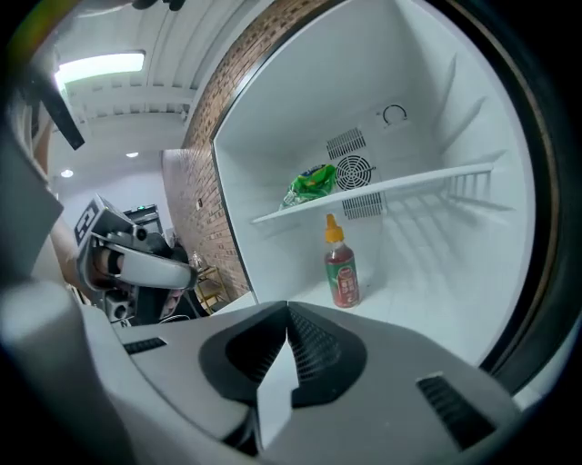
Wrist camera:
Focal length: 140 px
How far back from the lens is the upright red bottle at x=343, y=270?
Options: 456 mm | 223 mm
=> 223 mm
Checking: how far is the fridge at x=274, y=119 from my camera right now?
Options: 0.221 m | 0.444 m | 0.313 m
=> 0.221 m
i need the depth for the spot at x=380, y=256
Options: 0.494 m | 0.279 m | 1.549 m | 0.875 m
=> 0.279 m
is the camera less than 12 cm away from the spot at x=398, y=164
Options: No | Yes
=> No
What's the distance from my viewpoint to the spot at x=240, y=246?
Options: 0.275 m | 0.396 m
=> 0.275 m
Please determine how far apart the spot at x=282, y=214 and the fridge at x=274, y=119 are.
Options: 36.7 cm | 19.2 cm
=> 19.2 cm
